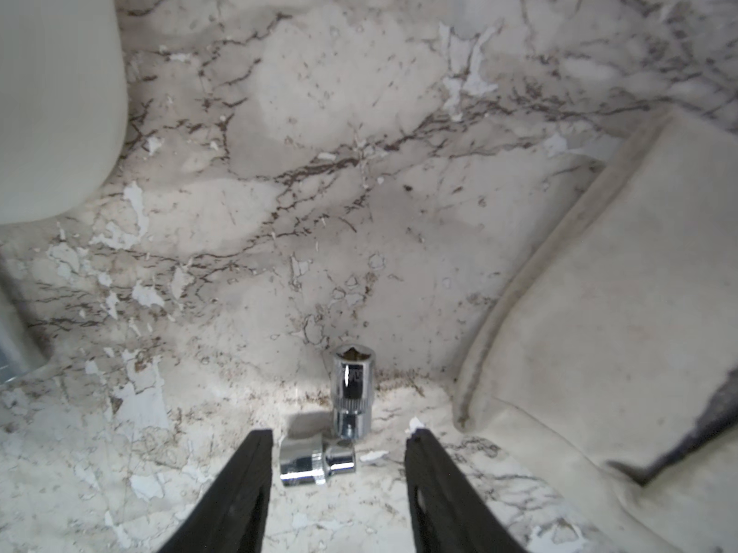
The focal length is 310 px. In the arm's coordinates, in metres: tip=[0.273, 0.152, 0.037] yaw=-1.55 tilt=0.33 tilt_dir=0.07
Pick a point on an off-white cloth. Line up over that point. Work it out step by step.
Off-white cloth: pixel (622, 325)
Where the gripper would land: (333, 407)
Offset right in the image ≈ 0.107 m
Offset up in the image ≈ 0.031 m
Image right, in the arm's axes = (cos(yaw), sin(yaw)) = (cos(-1.55), sin(-1.55)) = (0.021, -1.000)
Image up, in the arm's axes = (-sin(yaw), cos(yaw)) = (1.000, 0.021)
Move = offset right · image right + offset up · image up = 0.107 · (0.021, -1.000) + 0.031 · (1.000, 0.021) = (0.033, -0.106) m
Goal = tip + move = (0.273, 0.152) + (0.033, -0.106) = (0.306, 0.046) m
Length of the move = √(0.033² + (-0.106)²) = 0.111 m
Lined up to begin with (within 0.02 m)? 0.111 ≥ 0.02, so no
